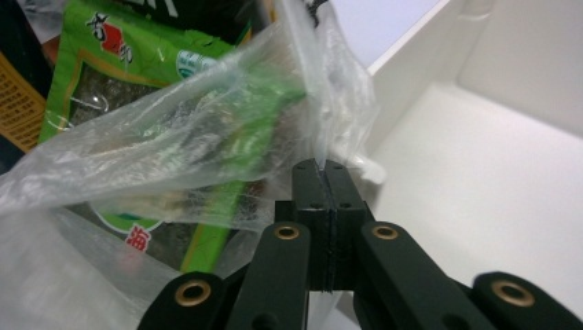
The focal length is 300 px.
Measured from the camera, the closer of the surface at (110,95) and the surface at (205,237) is the surface at (205,237).
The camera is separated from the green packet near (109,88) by 5.0 in.
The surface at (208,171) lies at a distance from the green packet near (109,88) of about 2.4 in.
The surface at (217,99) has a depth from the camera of 4.5 in.
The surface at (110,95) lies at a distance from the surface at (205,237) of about 3.0 in.
